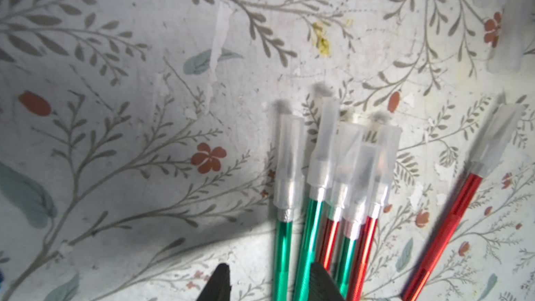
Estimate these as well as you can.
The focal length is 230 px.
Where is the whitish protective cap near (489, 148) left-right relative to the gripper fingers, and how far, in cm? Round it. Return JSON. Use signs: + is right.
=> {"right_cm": 15}
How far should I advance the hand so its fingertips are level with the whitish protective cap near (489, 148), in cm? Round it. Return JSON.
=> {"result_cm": 7}
